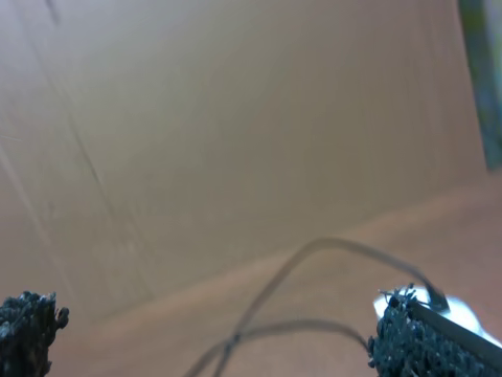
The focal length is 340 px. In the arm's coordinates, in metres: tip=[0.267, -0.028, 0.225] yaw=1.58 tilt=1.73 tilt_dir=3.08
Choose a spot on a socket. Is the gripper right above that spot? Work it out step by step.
Socket: pixel (459, 309)
Going straight down, the gripper lands: below the picture
Error right in the picture ≈ 0.146 m
Error up in the picture ≈ 0.168 m
Picture right, in the arm's axes = (cos(yaw), sin(yaw)) = (cos(1.58), sin(1.58)) = (-0.009, 1.000)
Picture up, in the arm's axes = (-sin(yaw), cos(yaw)) = (-1.000, -0.009)
Move = error right · picture right + error up · picture up = 0.146 · (-0.009, 1.000) + 0.168 · (-1.000, -0.009) = (-0.169, 0.144) m
New position = tip + move = (0.267, -0.028) + (-0.169, 0.144) = (0.098, 0.116) m
Length of the move = √((-0.169)² + 0.144²) = 0.222 m
Lined up (within 0.02 m)? 0.222 ≥ 0.02, so no
